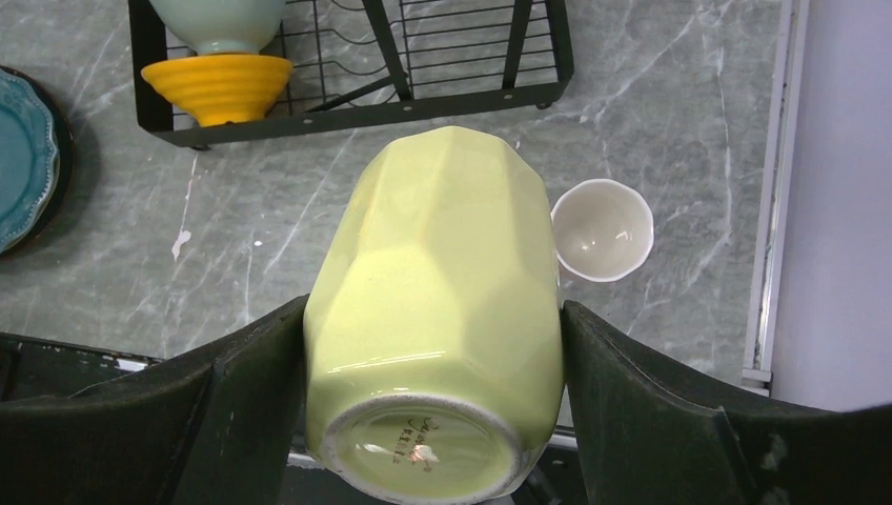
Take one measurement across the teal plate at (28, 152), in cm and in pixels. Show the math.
Actual size ≈ 14.5 cm
Edge pixels: (29, 84), (29, 229)
Size in the image = 229 - 84 = 145 px
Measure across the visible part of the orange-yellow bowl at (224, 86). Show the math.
Actual size ≈ 6.4 cm
Edge pixels: (215, 55), (220, 124)
Size in the image = √((220 - 215)² + (124 - 55)²) = 69 px
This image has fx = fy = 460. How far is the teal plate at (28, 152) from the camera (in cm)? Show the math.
Distance from the camera = focal length · actual size / size in the image = 460 · 14.5 / 145 = 46.0 cm
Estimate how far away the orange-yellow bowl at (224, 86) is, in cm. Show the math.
Distance from the camera = focal length · actual size / size in the image = 460 · 6.4 / 69 = 42.7 cm
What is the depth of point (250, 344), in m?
0.101
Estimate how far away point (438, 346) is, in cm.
9.7
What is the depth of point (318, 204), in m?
0.479
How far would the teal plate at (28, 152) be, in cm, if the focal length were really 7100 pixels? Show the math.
Distance from the camera = focal length · actual size / size in the image = 7100 · 14.5 / 145 = 710.0 cm
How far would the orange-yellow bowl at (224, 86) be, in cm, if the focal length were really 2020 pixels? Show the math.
Distance from the camera = focal length · actual size / size in the image = 2020 · 6.4 / 69 = 187.4 cm
